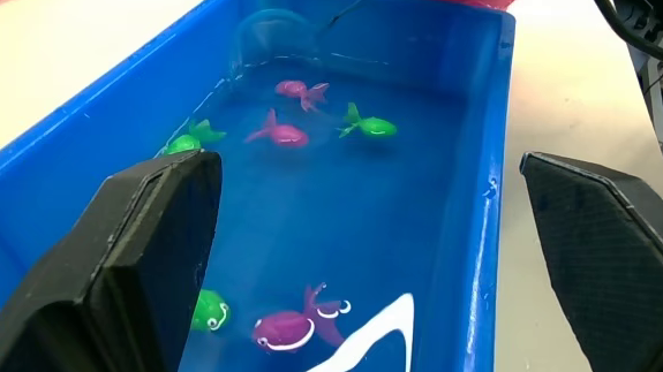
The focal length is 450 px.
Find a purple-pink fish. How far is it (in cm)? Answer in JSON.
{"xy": [298, 325], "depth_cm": 19.0}
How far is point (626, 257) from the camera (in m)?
0.065
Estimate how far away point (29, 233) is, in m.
0.192
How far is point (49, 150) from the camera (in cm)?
19.2
